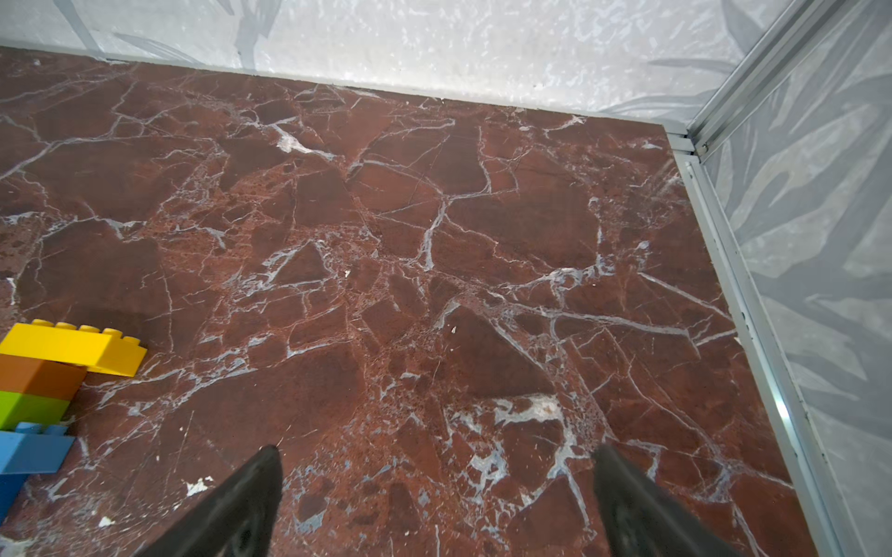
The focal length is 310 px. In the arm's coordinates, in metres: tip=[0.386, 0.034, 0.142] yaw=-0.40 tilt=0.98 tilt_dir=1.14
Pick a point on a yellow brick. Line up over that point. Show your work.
Yellow brick: at (109, 354)
Going straight down, the gripper lands at: (428, 466)
Gap right in the picture ≈ -0.210 m
Gap up in the picture ≈ 0.059 m
Picture right, in the arm's axes = (cos(yaw), sin(yaw)) = (cos(-0.40), sin(-0.40)) = (0.921, -0.389)
Picture up, in the arm's axes = (-sin(yaw), cos(yaw)) = (0.389, 0.921)
Move = gap right × picture right + gap up × picture up = -0.210 × (0.921, -0.389) + 0.059 × (0.389, 0.921) = (-0.170, 0.136) m
Target = tip + move = (0.386, 0.034) + (-0.170, 0.136) = (0.216, 0.170) m
Distance to move = √((-0.170)² + 0.136²) = 0.218 m
Lined up before the move (within 0.02 m)? 0.218 ≥ 0.02, so no
